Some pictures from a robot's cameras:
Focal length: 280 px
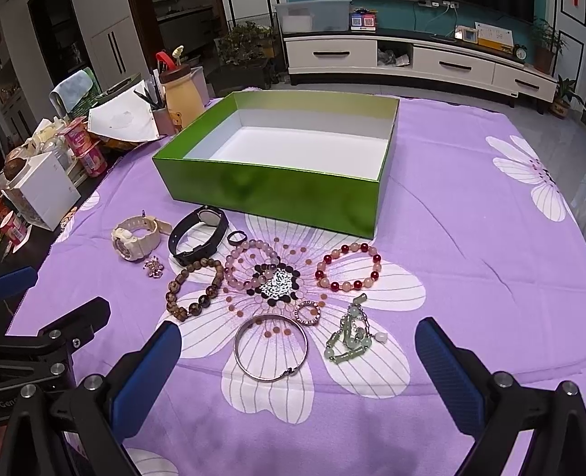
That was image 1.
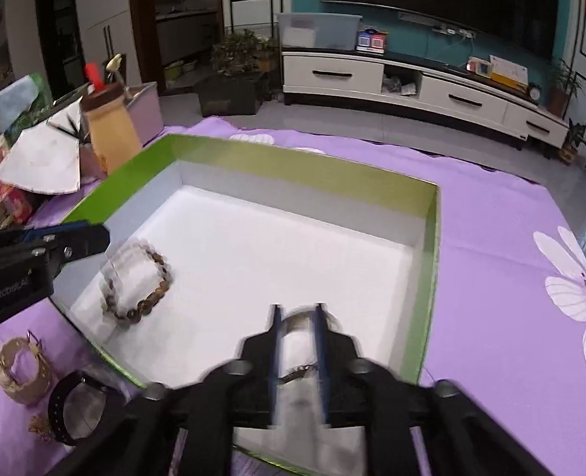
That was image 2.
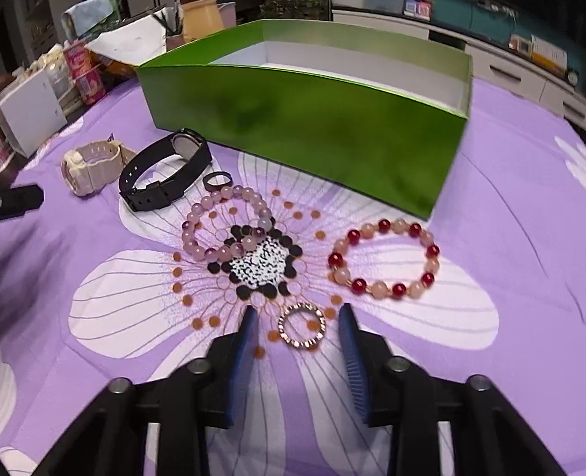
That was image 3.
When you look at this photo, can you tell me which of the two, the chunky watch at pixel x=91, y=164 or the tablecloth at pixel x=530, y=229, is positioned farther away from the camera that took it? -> the chunky watch
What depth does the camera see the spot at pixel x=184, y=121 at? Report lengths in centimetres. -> 22.4 cm
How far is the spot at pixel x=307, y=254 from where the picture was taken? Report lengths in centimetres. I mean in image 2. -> 24.2 cm
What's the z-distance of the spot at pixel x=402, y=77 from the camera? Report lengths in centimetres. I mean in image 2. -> 143.3 cm
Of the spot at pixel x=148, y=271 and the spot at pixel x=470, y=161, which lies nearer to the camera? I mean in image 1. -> the spot at pixel x=148, y=271
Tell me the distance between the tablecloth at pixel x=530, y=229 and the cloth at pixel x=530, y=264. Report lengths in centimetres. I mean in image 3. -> 3.6 cm
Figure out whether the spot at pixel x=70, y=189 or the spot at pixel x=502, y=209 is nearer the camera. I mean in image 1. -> the spot at pixel x=502, y=209
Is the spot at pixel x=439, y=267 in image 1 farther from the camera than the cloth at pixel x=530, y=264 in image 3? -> yes
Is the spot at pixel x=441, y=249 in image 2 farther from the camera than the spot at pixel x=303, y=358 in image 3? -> yes
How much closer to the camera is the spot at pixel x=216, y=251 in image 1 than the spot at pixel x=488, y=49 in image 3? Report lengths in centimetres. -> 76.5 cm
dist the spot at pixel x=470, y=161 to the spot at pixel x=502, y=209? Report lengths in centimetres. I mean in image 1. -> 10.4 cm
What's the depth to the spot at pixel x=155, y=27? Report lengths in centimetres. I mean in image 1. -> 189.5 cm
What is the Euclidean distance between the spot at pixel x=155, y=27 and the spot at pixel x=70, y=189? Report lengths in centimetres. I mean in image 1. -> 262.3 cm
